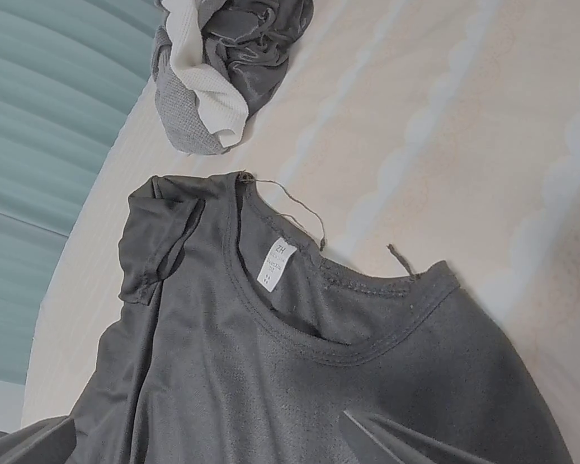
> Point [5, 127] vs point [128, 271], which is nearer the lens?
point [128, 271]
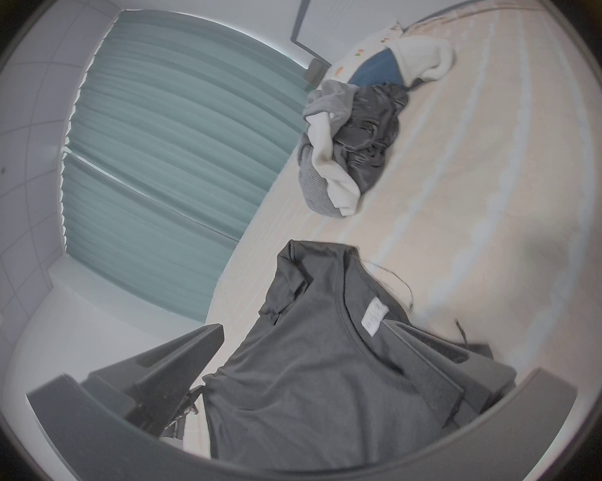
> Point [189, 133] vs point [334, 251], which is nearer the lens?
point [334, 251]
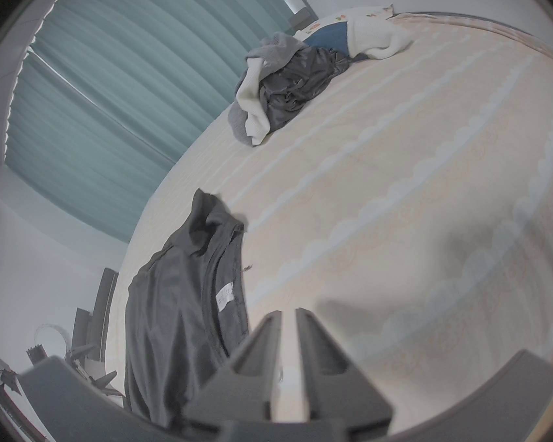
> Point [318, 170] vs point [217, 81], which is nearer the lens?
point [318, 170]
